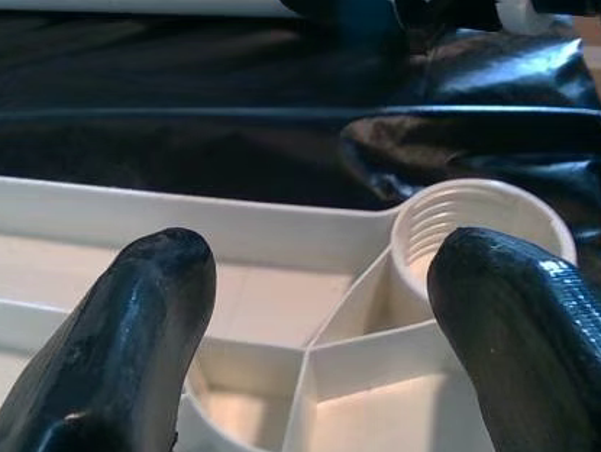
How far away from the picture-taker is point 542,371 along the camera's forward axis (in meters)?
0.072

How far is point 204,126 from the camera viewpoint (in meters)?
0.284

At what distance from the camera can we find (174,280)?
86 millimetres

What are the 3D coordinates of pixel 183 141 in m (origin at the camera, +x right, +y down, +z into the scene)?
(-0.057, -0.042, 0.283)

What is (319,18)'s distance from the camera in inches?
13.21

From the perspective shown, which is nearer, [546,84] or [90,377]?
[90,377]

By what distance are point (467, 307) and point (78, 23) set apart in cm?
36.9

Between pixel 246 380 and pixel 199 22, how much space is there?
25.1 cm

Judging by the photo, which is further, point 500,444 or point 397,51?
point 397,51

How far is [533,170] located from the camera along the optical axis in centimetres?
26.0

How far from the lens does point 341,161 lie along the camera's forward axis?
26.7 cm

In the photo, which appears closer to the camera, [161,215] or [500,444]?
[500,444]

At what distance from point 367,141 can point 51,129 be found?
16.3cm

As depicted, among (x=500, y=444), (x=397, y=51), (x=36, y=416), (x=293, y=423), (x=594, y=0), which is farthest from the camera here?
(x=397, y=51)

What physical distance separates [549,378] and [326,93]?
0.795ft

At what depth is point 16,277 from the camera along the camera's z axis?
0.790 ft

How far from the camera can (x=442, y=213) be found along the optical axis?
0.732 ft

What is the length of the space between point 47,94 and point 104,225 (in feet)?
0.405

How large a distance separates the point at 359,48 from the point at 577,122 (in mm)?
119

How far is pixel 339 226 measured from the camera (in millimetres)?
218

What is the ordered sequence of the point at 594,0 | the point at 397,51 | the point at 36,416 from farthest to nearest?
the point at 397,51, the point at 594,0, the point at 36,416

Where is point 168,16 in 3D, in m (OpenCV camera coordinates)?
(-0.088, -0.139, 0.376)

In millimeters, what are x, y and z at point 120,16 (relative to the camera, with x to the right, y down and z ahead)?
(-122, -142, 384)
